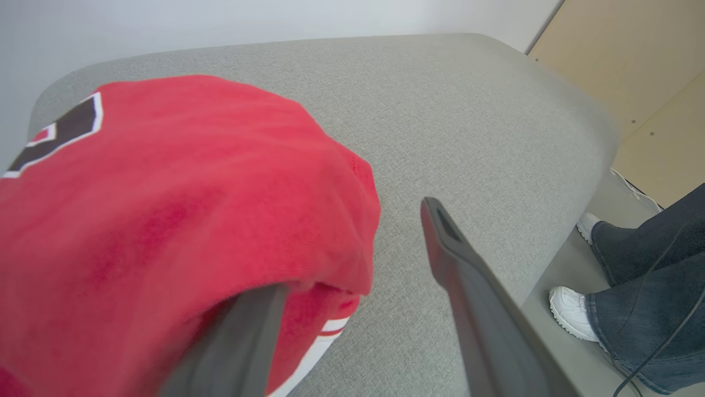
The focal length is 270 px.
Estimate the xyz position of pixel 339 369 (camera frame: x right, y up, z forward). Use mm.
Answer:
(-9, -113, 173)

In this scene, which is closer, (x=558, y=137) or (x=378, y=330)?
(x=378, y=330)

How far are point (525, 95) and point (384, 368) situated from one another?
52.9 cm

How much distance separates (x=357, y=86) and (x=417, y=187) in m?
0.18

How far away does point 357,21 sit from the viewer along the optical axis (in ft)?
1.68

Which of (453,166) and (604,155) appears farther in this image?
(604,155)

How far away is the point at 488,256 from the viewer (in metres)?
0.25

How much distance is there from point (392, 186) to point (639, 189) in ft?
4.54

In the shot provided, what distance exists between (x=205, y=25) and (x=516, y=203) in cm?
47.0

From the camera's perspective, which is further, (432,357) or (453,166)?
(453,166)

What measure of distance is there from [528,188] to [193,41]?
492 mm

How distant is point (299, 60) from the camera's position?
0.38m

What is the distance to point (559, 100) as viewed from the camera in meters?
0.53

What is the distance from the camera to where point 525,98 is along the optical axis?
0.49 metres

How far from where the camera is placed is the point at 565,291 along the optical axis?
22.21 inches

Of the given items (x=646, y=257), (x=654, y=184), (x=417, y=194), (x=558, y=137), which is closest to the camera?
(x=417, y=194)

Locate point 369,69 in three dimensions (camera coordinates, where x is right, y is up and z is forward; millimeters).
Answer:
(25, 191, 410)

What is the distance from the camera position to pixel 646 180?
103.6 cm

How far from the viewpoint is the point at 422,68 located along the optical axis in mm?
457

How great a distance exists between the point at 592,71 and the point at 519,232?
3.309 ft

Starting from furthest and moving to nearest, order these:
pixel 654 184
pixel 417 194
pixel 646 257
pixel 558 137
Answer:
1. pixel 654 184
2. pixel 646 257
3. pixel 558 137
4. pixel 417 194

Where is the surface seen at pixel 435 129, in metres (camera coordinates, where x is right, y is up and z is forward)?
(0.107, 0.085, 0.350)

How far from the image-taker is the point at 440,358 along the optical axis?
0.633 feet
